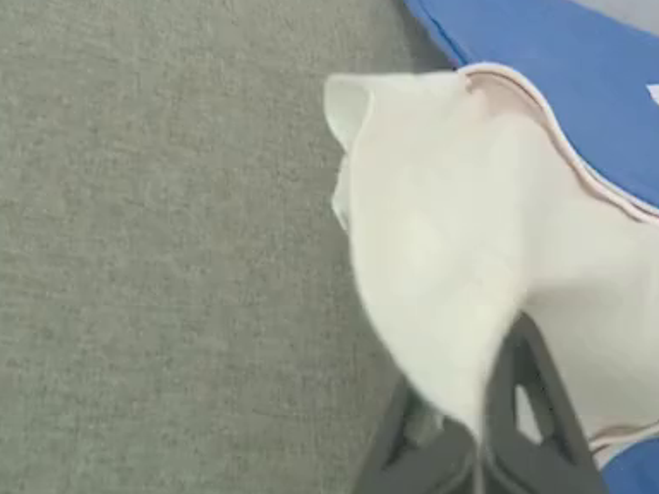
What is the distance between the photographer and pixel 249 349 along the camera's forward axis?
0.221 m

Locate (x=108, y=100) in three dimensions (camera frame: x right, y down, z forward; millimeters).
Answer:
(-60, -41, 252)

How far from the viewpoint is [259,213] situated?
246 mm

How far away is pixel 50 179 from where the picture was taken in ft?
0.757

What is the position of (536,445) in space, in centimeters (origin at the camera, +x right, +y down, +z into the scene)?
(1.9, 1.9, 7.9)

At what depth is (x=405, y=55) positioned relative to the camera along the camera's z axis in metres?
0.314

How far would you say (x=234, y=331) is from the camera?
0.223 m

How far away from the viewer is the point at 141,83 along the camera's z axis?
260mm

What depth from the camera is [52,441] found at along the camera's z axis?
19.6 centimetres

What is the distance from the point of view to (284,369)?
221 millimetres

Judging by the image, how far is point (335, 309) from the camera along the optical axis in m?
0.236
